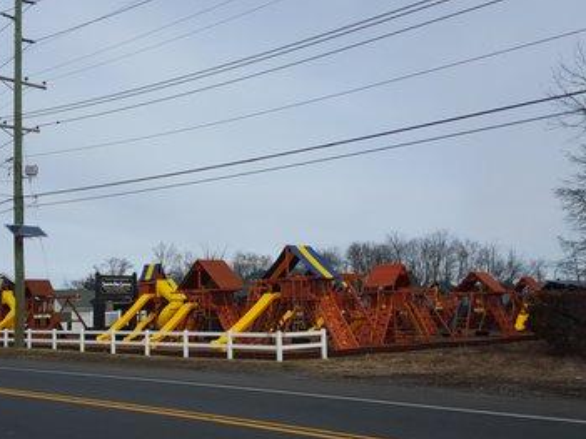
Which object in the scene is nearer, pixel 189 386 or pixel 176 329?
pixel 189 386

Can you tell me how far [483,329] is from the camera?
1695 inches

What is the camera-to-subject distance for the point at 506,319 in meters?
43.8

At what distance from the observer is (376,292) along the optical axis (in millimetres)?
33266

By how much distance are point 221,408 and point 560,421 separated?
5115 mm

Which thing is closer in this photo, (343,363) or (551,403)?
(551,403)

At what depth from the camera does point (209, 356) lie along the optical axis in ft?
96.3

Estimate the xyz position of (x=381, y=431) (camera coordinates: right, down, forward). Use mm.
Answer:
(1129, 2716, 10895)

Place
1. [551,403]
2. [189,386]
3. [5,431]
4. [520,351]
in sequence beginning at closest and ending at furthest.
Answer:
[5,431] < [551,403] < [189,386] < [520,351]

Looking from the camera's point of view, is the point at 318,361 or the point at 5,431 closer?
the point at 5,431

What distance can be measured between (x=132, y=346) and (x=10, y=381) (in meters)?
12.9

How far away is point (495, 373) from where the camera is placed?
20.7 metres

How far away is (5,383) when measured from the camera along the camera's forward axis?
61.1 ft

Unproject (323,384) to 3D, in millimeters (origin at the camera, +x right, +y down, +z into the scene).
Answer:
(651, 3607, 18501)

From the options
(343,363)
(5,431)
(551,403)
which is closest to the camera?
(5,431)

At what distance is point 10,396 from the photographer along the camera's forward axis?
51.1ft

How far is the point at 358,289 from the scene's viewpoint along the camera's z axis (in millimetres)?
34006

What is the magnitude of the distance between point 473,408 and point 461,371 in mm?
7811

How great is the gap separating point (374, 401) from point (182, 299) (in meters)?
22.7

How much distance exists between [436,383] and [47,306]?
37.1m

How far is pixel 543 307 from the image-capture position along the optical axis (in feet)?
94.0

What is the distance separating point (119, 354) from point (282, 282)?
657 cm

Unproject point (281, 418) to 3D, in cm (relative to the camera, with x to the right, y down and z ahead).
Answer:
(-17, 289, 1230)
